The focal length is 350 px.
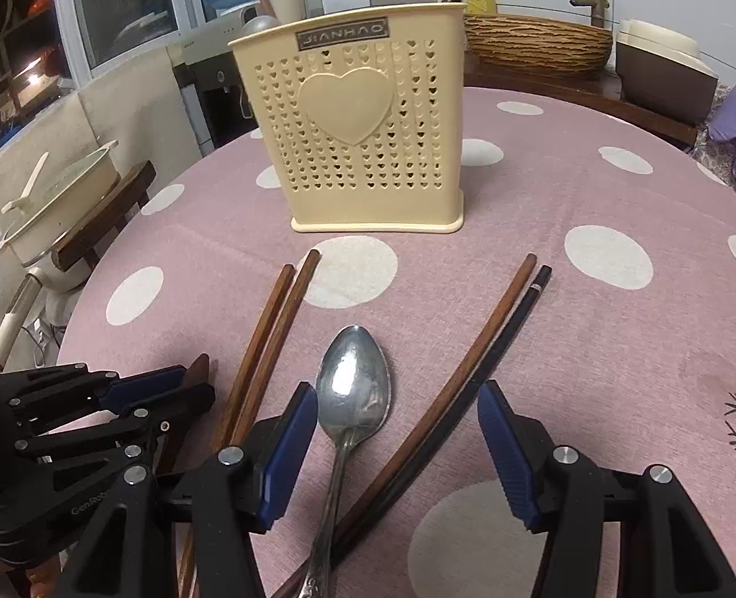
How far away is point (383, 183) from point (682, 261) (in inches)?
9.44

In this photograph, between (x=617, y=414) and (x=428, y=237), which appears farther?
(x=428, y=237)

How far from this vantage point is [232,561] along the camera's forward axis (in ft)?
0.151

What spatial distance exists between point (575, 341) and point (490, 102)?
0.440m

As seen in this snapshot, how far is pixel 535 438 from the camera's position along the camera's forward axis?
0.081 metres

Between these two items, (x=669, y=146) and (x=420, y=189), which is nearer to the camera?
(x=420, y=189)

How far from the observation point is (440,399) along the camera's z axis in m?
0.152

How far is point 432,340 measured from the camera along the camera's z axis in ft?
0.593

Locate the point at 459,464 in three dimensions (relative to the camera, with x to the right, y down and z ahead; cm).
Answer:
(3.8, 7.2, 13.3)

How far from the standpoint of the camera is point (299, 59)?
0.165 m

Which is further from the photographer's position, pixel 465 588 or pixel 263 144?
pixel 263 144

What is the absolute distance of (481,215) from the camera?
0.249 metres

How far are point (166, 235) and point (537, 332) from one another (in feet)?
1.146

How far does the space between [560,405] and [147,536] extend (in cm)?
16.7

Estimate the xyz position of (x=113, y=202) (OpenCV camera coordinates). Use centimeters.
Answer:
(-40.3, -14.8, 41.8)

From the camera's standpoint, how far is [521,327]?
173 millimetres

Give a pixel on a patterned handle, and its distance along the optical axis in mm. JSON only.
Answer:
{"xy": [354, 380], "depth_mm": 151}

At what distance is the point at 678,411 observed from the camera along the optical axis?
11.8cm
